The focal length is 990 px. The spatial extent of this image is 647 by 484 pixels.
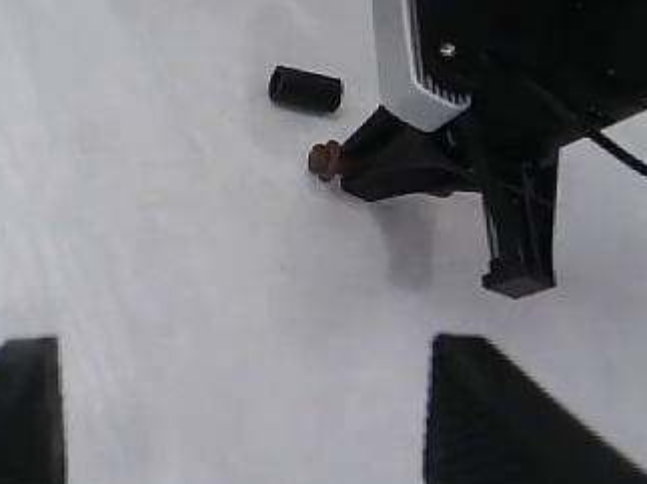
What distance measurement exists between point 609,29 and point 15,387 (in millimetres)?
267

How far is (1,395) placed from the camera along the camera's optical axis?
0.321 feet

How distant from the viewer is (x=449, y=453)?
11.3cm

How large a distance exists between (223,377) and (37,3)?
0.642 feet

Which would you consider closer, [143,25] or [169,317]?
[169,317]

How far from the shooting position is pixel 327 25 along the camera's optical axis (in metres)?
0.525

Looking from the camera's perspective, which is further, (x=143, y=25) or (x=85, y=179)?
(x=143, y=25)

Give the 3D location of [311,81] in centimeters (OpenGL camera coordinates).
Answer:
(-0.6, 7.9, -48.0)

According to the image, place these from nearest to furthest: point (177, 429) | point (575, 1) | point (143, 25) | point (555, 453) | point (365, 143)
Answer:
point (555, 453) → point (575, 1) → point (177, 429) → point (365, 143) → point (143, 25)

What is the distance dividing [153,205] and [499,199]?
0.158 m

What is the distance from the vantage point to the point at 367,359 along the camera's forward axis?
438 millimetres

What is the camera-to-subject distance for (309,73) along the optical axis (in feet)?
1.584

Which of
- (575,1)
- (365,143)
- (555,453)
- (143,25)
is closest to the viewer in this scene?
(555,453)

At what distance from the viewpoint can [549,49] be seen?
0.332m

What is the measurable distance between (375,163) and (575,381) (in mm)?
150

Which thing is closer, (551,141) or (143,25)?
(551,141)

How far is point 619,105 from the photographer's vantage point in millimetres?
333

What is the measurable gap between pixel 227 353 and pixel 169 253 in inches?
1.93

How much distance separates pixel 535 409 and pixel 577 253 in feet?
1.438

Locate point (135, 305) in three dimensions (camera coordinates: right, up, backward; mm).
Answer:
(-76, -26, -400)

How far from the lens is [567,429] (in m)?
0.097

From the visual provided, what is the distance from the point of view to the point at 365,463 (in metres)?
0.414

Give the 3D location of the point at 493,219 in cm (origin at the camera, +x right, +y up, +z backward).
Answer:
(5.7, 0.8, -34.2)
